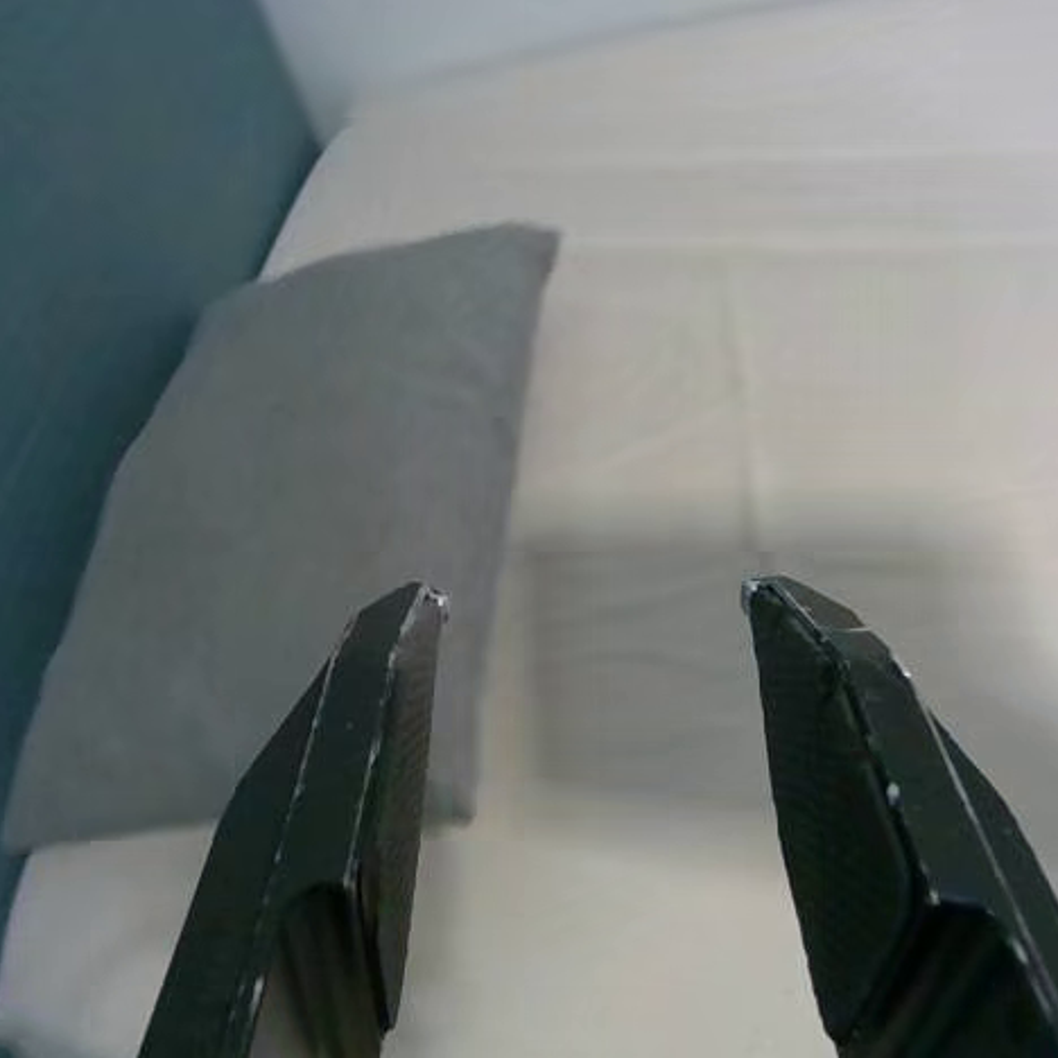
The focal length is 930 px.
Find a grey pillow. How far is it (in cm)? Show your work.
Pixel: (322, 460)
Endpoints: (104, 512), (497, 571)
Apparent span = √((497 - 104)² + (571 - 512)²) = 397 px
True span ≈ 20.7 cm
Distance = focal length · true span / apparent span = 930 · 20.7 / 397 = 48.5 cm
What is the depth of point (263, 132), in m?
0.808
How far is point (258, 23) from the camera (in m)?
0.808
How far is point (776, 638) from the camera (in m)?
0.103
